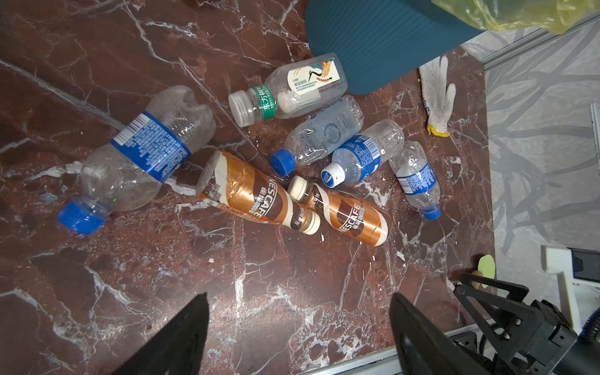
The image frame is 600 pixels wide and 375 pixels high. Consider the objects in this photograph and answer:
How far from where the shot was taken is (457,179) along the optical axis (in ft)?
1.77

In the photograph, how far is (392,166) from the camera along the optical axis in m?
0.41

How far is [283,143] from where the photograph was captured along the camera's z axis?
0.32m

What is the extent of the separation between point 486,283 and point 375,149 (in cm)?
26.8

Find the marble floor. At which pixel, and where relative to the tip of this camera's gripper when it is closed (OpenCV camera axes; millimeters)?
(259, 276), offset (-52, 63, 193)

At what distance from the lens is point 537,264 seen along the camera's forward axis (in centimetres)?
56.6

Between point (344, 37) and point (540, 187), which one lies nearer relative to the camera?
point (344, 37)

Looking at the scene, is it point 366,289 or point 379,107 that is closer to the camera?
point 366,289

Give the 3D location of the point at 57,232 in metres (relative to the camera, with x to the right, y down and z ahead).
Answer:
(-0.233, 0.042, 0.203)

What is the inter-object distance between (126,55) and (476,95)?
83.9 cm

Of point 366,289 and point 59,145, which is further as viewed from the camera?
point 366,289

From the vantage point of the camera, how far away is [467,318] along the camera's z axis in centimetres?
50.3

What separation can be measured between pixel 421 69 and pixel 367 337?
0.55 metres

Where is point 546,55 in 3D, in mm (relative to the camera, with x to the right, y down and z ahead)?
(700, -347, 595)

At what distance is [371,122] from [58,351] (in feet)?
1.64

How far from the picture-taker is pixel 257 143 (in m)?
0.30

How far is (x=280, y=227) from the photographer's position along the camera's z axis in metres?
0.31

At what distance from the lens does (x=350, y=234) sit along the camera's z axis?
317 millimetres
